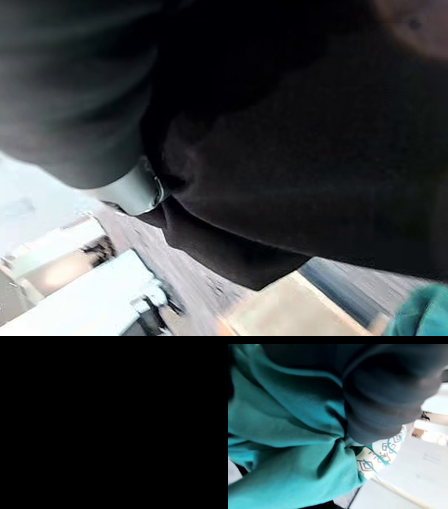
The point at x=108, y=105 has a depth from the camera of seven centimetres.
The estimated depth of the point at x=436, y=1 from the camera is ten centimetres.
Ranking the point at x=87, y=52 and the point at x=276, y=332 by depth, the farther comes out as the point at x=276, y=332.
